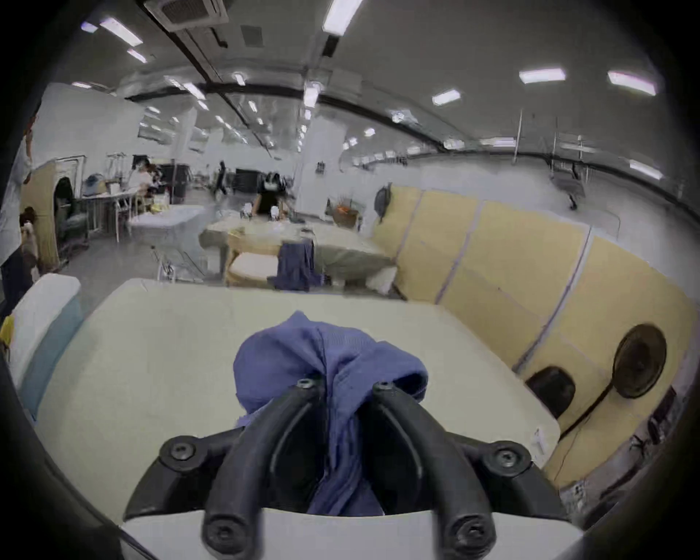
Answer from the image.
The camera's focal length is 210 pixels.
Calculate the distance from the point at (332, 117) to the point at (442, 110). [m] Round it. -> 3.97
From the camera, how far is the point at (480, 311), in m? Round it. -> 1.42
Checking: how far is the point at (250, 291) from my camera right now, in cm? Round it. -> 95
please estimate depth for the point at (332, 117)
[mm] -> 5164
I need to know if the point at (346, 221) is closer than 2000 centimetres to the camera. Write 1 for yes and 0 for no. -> 1
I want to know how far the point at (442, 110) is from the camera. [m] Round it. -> 5.27
